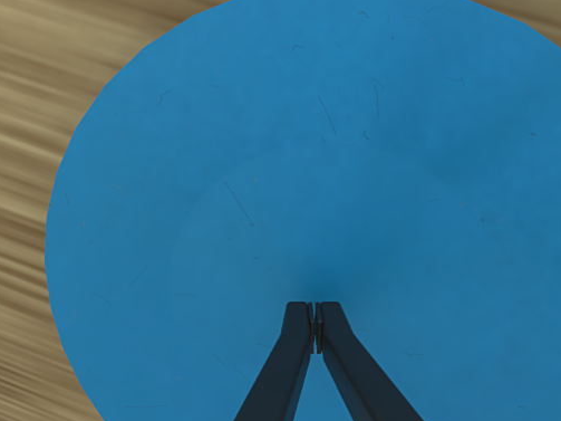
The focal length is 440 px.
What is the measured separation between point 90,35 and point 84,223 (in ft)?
0.229

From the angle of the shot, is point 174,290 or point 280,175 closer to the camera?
point 280,175

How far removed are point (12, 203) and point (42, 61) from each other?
63mm

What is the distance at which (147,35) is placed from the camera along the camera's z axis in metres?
0.155

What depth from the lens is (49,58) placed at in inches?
6.47

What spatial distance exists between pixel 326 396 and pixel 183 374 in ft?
0.203

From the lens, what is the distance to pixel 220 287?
174 mm

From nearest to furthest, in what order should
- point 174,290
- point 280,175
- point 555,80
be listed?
1. point 555,80
2. point 280,175
3. point 174,290

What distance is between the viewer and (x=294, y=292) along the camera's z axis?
0.553 feet

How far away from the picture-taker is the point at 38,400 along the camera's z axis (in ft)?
0.718

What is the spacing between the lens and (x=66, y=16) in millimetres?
158

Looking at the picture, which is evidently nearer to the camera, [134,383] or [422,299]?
[422,299]

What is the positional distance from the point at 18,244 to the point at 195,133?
0.343ft

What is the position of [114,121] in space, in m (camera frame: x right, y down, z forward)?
(-0.058, -0.031, 0.152)

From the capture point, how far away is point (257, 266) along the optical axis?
16.8 cm

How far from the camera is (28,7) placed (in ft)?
0.525

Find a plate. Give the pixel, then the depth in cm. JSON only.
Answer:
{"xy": [320, 201], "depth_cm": 15.6}

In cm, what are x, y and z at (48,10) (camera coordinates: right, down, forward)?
(-8.5, -7.3, 15.9)
